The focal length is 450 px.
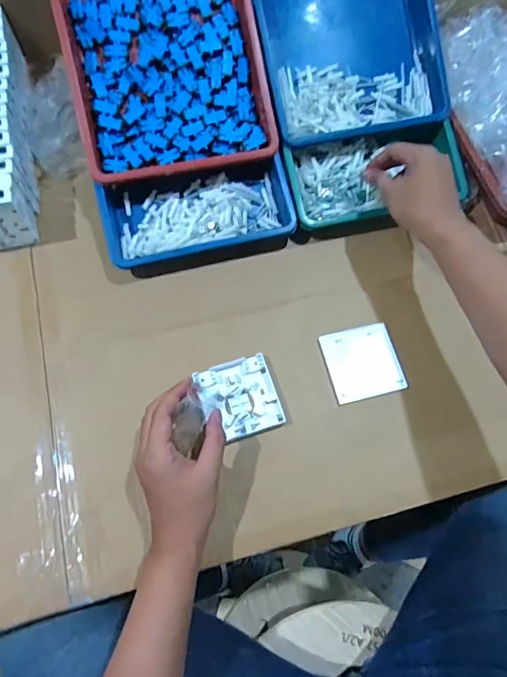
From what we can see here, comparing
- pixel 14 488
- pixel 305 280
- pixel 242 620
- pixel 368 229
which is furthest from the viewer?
pixel 242 620

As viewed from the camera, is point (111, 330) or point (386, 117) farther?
point (386, 117)

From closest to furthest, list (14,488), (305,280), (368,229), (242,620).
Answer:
1. (14,488)
2. (368,229)
3. (305,280)
4. (242,620)

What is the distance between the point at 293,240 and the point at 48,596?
0.495 m

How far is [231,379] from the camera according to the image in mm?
530

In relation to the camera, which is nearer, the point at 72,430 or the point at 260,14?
the point at 72,430

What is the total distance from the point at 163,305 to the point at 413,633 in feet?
1.520

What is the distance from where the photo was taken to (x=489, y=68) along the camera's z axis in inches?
24.59

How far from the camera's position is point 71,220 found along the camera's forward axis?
2.015 feet

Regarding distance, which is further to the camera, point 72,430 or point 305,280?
point 305,280

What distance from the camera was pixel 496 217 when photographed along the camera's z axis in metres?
0.645

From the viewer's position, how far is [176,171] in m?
0.587

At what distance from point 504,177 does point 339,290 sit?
304 millimetres

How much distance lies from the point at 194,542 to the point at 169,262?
0.345 metres

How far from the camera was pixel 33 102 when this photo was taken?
64.6 cm

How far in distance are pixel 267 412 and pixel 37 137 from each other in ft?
1.635

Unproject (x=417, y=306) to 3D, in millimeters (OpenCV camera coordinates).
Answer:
(209, -41, 577)

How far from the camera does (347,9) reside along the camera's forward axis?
61.9 centimetres

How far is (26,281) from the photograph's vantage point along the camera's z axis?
0.580 m

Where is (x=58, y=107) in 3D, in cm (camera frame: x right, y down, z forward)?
(-25.9, -30.5, 60.1)

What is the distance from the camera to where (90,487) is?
0.494m

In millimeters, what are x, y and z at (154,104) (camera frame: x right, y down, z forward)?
(-127, -301, 583)

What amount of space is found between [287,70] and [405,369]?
16.74 inches
